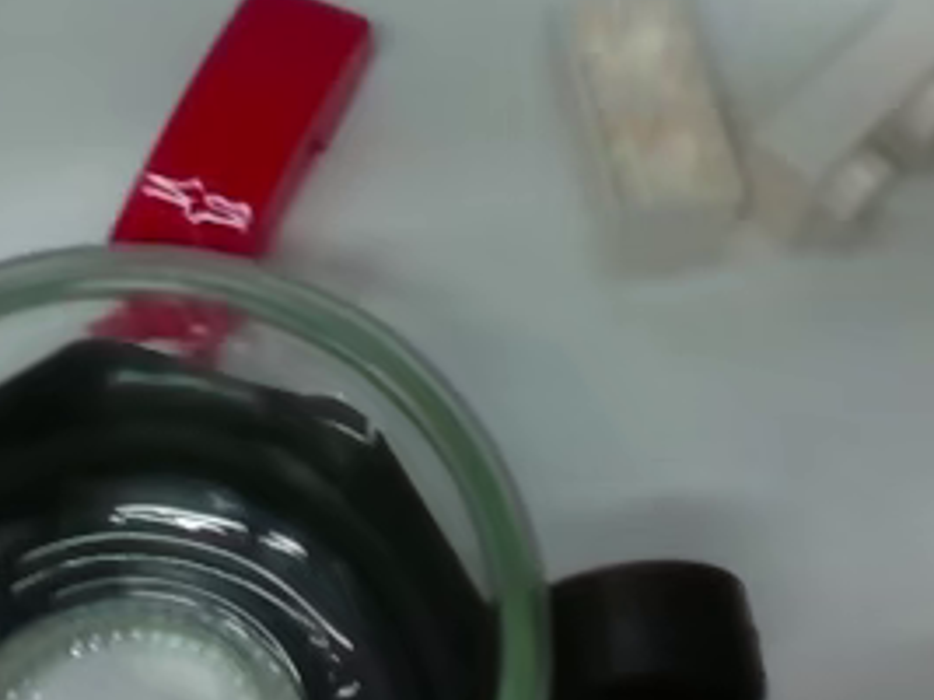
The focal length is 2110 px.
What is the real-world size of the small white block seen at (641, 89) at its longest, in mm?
The real-world length of the small white block seen at (641, 89) comes to approximately 35mm.
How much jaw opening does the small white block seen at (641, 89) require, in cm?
The breadth of the small white block seen at (641, 89) is about 1.6cm.
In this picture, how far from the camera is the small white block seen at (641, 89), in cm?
The small white block seen at (641, 89) has a depth from the camera of 25.8cm.
